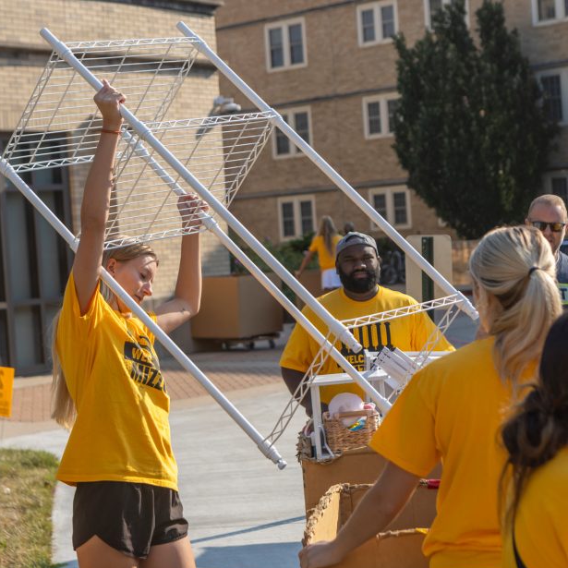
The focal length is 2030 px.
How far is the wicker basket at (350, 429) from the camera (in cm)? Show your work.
Opposite edges: (322, 425), (378, 425)
Actual span ≈ 20.0 cm
Span in pixels = 378 - 322 = 56 px
Distance from the camera = focal length * actual span / span in pixels = 2030 * 20.0 / 56 = 725.0 cm
